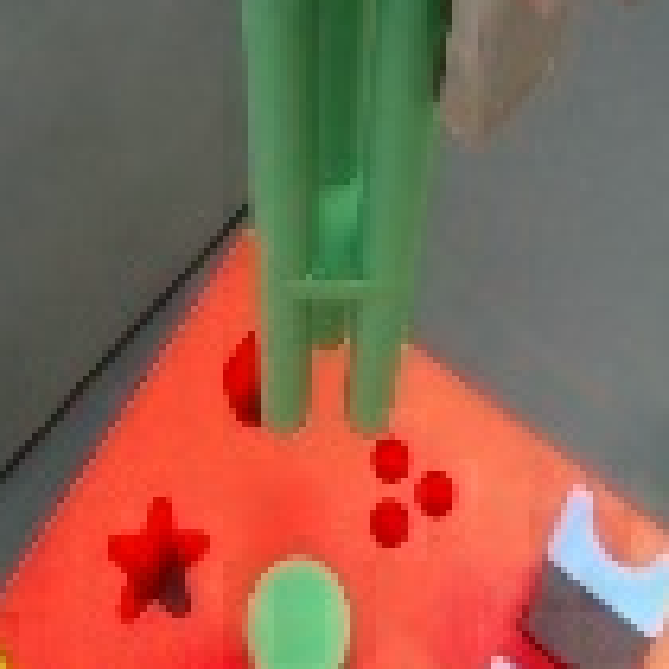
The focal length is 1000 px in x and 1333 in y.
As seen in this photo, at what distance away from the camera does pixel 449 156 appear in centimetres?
52.8

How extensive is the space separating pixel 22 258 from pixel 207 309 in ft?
0.286

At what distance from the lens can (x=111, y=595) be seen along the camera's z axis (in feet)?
1.245

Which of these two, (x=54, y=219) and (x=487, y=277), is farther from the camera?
(x=487, y=277)

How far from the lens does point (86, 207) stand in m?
0.455

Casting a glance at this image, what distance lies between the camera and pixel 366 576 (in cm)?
38.4

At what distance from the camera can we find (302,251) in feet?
0.652

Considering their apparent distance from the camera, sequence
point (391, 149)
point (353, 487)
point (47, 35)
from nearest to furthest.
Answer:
point (391, 149) → point (353, 487) → point (47, 35)

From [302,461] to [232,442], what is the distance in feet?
0.094

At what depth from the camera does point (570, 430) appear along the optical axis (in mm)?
465

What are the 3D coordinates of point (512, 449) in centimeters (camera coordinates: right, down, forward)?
(7.0, 3.3, 40.5)

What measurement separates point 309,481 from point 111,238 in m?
0.137

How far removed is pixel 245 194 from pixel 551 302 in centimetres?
15.6

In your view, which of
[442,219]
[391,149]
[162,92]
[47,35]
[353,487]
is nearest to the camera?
[391,149]

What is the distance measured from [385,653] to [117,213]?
197 millimetres

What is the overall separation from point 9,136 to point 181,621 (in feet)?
0.581

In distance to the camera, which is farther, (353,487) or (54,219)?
(54,219)

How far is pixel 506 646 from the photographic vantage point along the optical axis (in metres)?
0.375

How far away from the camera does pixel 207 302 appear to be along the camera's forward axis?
0.430 meters

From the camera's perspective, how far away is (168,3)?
46.9cm

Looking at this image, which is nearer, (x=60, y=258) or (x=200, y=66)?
(x=60, y=258)

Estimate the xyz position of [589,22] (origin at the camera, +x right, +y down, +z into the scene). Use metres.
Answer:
(0.147, -0.135, 0.566)

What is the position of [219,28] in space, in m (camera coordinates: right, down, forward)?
(-0.057, -0.114, 0.486)
